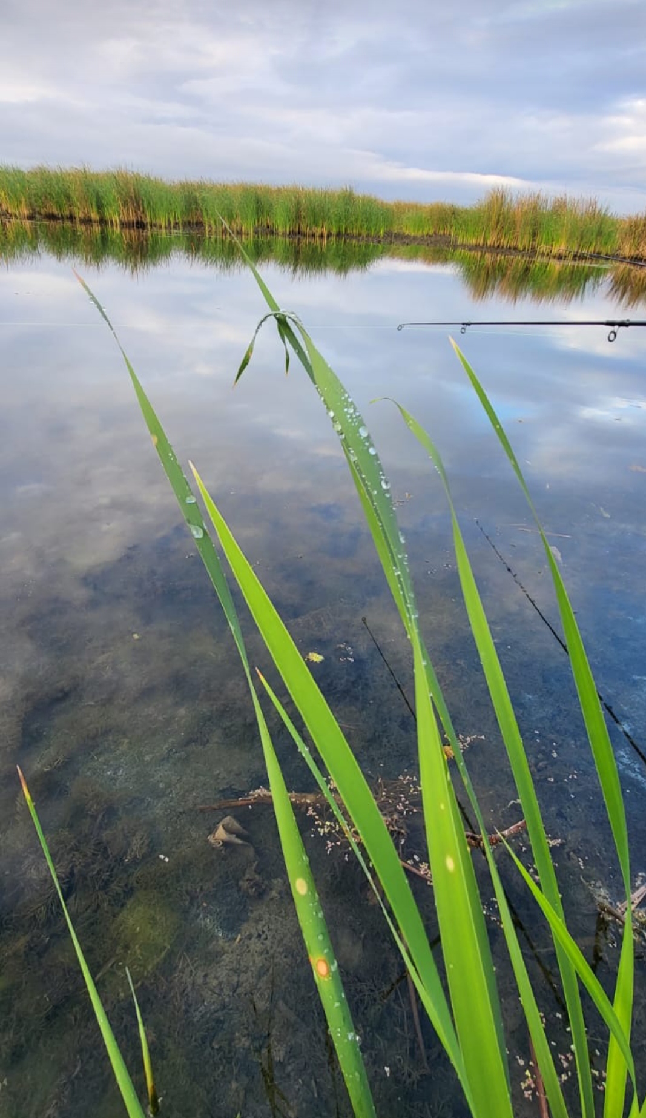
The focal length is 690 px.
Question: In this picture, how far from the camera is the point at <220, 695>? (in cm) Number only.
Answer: 74.5

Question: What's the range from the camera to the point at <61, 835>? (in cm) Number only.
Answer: 66.9

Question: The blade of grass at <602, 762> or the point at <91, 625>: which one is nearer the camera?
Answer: blade of grass at <602, 762>

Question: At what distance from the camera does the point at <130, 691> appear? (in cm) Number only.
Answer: 74.1

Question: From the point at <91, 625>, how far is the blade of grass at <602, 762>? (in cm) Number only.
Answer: 54.4

